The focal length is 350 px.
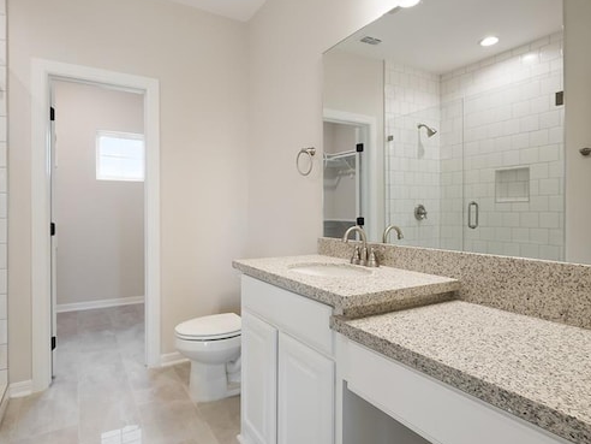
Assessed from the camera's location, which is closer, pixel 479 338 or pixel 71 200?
pixel 479 338

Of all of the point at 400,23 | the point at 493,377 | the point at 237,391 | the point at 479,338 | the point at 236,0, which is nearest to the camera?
the point at 493,377

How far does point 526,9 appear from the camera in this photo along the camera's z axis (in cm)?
120

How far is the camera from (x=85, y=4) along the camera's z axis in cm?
223

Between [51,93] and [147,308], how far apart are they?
5.24ft

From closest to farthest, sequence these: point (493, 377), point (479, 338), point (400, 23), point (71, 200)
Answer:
point (493, 377) < point (479, 338) < point (400, 23) < point (71, 200)

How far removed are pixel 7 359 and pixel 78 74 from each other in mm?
1857

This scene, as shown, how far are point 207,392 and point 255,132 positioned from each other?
189 centimetres

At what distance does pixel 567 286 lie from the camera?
1060mm

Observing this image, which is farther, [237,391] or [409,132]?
[237,391]

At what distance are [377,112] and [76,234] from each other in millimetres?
3597

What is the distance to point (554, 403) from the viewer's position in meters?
0.60

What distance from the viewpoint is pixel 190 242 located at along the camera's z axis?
8.60ft

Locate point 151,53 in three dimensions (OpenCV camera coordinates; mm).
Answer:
(-1053, -1227, 2462)

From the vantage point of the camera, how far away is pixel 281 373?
4.41 feet

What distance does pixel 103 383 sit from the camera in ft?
7.18

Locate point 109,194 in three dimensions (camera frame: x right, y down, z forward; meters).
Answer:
(-2.21, -0.33, 3.96)

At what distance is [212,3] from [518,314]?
2741 mm

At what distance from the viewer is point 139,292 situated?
417 centimetres

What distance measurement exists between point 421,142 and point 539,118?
0.46 meters

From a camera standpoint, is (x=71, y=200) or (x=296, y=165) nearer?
(x=296, y=165)

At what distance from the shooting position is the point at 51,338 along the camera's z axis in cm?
217

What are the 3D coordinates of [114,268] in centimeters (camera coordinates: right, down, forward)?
(-218, 56, 400)
